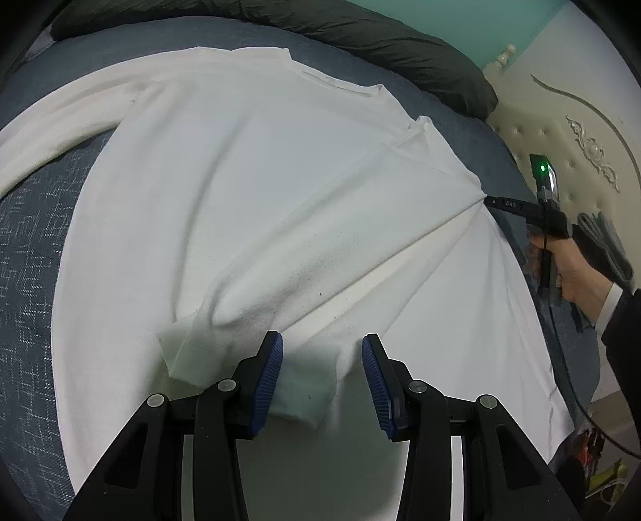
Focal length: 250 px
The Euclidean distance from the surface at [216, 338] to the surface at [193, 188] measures 85 mm.
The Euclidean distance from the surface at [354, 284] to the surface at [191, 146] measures 139 mm.
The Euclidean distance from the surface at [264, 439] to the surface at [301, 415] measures 22 mm.
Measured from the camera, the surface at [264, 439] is 88 mm away.
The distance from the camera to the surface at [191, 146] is 131 mm.
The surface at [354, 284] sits 138 mm from the camera.
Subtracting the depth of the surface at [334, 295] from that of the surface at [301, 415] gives -32 mm.
